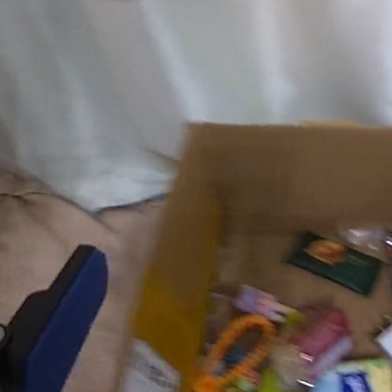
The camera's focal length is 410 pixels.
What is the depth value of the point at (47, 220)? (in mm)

The point at (47, 220) sits about 509 mm away.

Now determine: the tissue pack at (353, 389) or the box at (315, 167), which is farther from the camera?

The box lies farther out.

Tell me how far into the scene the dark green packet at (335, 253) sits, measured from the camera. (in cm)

Depth: 40.2 cm.

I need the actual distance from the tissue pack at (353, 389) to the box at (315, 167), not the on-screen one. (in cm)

Just about 20.3 cm.

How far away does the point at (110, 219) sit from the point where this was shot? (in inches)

Roughly 19.7 in from the viewpoint.

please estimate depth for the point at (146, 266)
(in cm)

The camera is 25.9 cm from the point at (146, 266).

